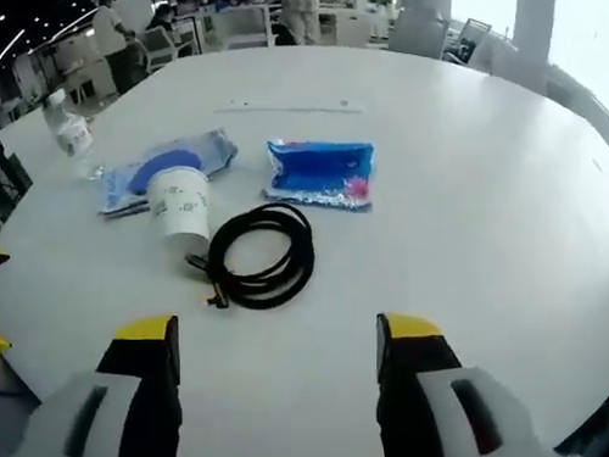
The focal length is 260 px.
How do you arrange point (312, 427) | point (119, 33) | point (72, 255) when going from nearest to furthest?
point (312, 427), point (72, 255), point (119, 33)

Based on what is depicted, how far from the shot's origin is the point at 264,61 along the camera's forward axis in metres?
0.672

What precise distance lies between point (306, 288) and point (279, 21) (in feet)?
8.239

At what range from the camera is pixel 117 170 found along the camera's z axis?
1.043 ft

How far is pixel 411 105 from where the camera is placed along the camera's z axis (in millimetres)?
461

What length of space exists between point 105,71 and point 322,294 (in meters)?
4.674

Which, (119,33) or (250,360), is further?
(119,33)

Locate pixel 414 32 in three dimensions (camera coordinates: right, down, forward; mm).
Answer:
(974, -1570, 1520)

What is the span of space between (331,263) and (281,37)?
96.00 inches

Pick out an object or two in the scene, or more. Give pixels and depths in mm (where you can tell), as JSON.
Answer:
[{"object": "round white tabletop", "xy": [491, 201], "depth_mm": 289}, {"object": "white paper cup", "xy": [180, 204], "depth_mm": 219}, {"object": "blue printed plastic packet", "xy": [322, 173], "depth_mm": 299}, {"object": "coiled black cable", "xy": [262, 252]}]

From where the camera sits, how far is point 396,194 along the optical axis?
298 millimetres

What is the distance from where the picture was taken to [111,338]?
7.16 inches

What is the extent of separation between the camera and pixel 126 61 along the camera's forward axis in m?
2.221

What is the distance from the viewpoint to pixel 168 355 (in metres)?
0.071

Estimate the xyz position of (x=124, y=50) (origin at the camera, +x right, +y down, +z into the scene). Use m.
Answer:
(-2.257, -2.276, 2.097)

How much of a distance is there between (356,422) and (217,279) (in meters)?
0.169

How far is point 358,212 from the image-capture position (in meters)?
0.281

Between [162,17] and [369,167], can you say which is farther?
[162,17]
